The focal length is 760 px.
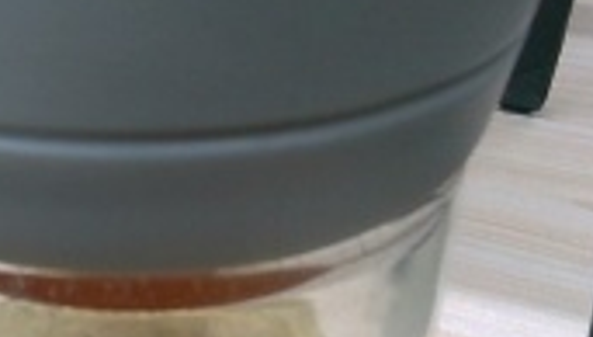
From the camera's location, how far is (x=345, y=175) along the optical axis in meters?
0.061

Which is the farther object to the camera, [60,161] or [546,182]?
[546,182]

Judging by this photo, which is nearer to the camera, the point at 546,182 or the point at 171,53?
the point at 171,53

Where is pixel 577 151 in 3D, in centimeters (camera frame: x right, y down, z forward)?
(11.1, -0.6, 33.5)

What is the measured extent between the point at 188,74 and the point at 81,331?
2.6 centimetres

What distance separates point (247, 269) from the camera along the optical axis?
0.063 metres

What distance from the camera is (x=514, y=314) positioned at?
9.63 inches

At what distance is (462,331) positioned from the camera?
23.4cm

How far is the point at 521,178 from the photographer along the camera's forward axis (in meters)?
0.312

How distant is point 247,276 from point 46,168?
2.0 cm

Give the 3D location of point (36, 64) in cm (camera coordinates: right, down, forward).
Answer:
(-1.7, -0.7, 4.7)

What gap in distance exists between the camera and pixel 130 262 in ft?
0.193

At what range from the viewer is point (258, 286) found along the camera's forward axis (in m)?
0.064

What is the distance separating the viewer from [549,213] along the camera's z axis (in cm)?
29.4

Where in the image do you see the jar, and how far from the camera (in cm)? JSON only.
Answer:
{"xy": [143, 310], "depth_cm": 6.1}
